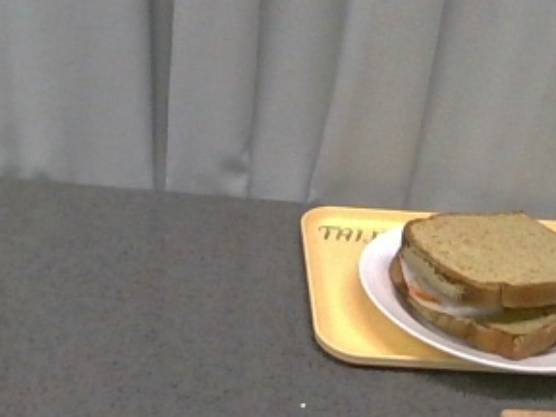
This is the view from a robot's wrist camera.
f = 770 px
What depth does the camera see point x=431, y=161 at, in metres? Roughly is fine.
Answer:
That's 0.76 metres.
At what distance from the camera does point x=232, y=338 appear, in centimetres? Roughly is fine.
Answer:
Somewhere near 57 centimetres.
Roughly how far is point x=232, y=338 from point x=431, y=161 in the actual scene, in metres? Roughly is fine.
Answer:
The distance is about 0.30 metres.
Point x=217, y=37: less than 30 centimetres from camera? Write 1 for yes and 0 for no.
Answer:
0
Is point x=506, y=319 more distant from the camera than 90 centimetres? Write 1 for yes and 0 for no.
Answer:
0
